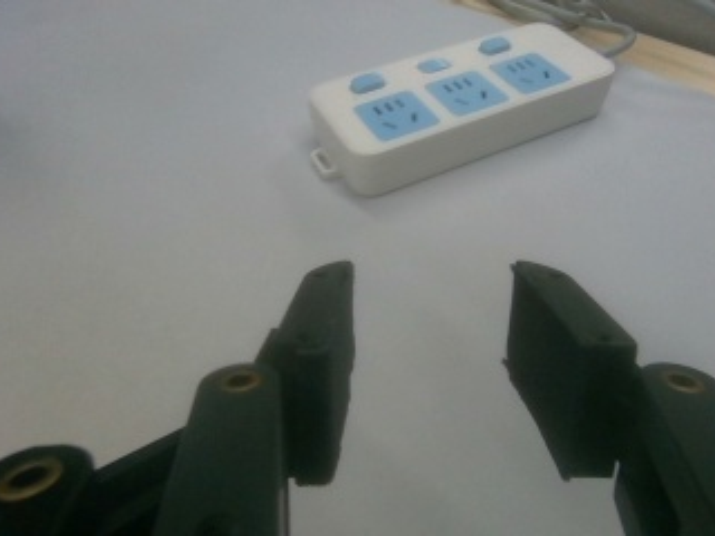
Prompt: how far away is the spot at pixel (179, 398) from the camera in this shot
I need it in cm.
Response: 19.1 cm

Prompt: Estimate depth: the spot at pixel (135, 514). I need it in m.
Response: 0.063 m

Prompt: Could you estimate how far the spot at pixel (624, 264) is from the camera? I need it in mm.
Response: 217 mm

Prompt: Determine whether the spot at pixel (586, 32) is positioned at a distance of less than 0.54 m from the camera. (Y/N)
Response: Y

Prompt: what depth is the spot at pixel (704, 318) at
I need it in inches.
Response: 7.7 in

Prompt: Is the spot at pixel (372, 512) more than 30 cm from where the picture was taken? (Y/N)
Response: N

